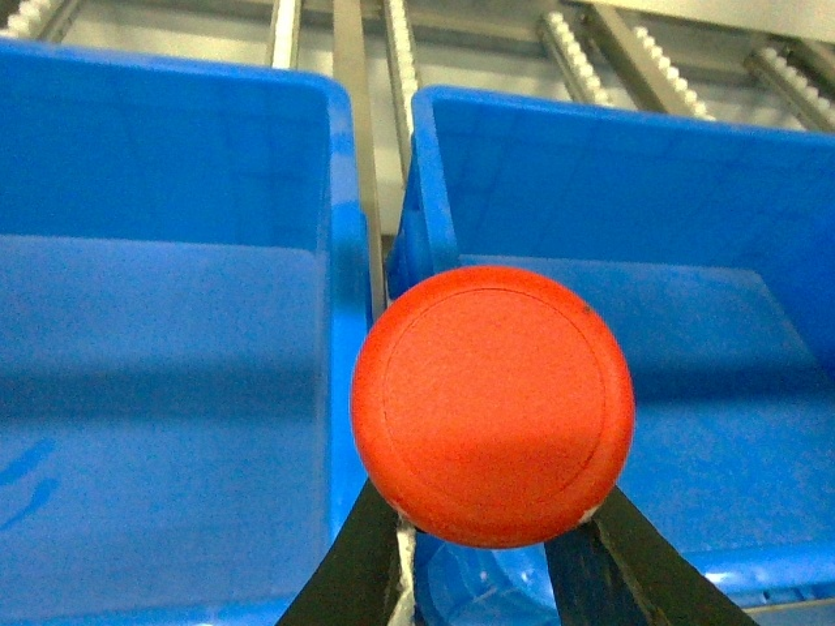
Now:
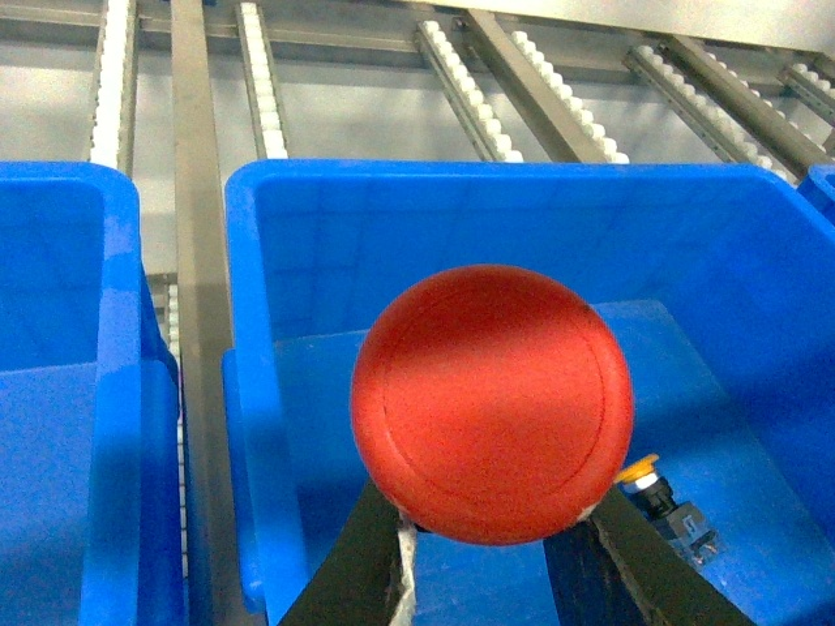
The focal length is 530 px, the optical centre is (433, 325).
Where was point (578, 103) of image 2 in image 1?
[693, 96]
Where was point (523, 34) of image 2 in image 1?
[644, 30]
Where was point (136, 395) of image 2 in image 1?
[357, 221]
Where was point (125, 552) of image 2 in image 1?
[357, 305]
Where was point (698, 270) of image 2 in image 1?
[799, 242]
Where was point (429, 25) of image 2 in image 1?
[554, 16]
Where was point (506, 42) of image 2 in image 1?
[627, 35]
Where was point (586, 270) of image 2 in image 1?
[689, 227]
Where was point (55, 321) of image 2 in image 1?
[257, 205]
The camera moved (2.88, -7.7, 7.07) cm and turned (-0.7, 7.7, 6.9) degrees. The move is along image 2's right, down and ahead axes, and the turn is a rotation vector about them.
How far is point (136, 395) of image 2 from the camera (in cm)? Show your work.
Match in image 1: (357, 221)
Lens distortion: small
Without the rotation = (357, 221) rotated by (0.7, -7.7, -6.9) degrees = (269, 226)
Parallax in y = 226 − 395 = -169 px
Pixels from centre = 226 − 325 = -99 px
Depth = (focal length × move down − pixels from centre × move ahead) / parallax = (530 × (-7.7) − (-99) × 7.07) / (-169) = (-4081 − (-699.93)) / (-169) = -3381.07 / (-169) = 20.0 cm
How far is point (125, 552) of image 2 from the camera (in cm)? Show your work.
Match in image 1: (357, 305)
Lens distortion: small
Without the rotation = (357, 305) rotated by (0.7, -7.7, -6.9) degrees = (280, 312)
Parallax in y = 312 − 552 = -240 px
Pixels from centre = 312 − 325 = -13 px
Depth = (focal length × move down − pixels from centre × move ahead) / parallax = (530 × (-7.7) − (-13) × 7.07) / (-240) = (-4081 − (-91.91)) / (-240) = -3989.09 / (-240) = 16.6 cm
